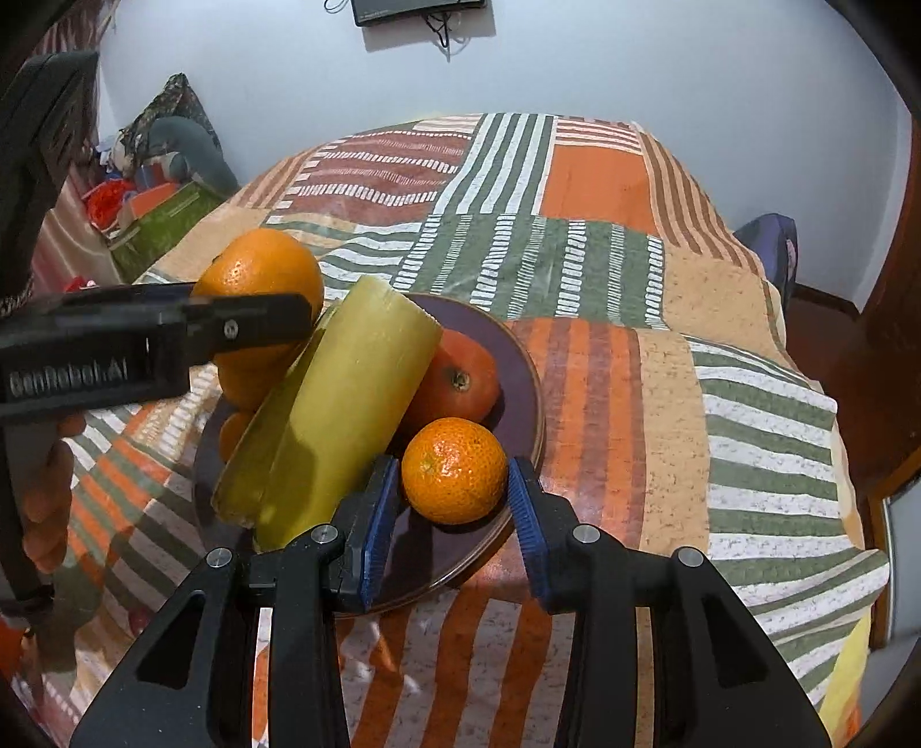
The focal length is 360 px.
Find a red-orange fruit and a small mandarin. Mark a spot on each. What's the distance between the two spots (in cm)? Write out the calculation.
Red-orange fruit: pixel (458, 380), depth ~ 13.8 cm
Small mandarin: pixel (453, 470), depth ~ 10.9 cm
Difference across the image ~ 2.8 cm
Depth difference = 13.8 - 10.9 = 2.9 cm
Distance = sqrt(difference across the image**2 + depth difference**2) = sqrt(2.8**2 + 2.9**2) = 4.0 cm
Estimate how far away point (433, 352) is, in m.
0.118
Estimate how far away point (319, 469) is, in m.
0.109
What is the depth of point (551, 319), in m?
0.220
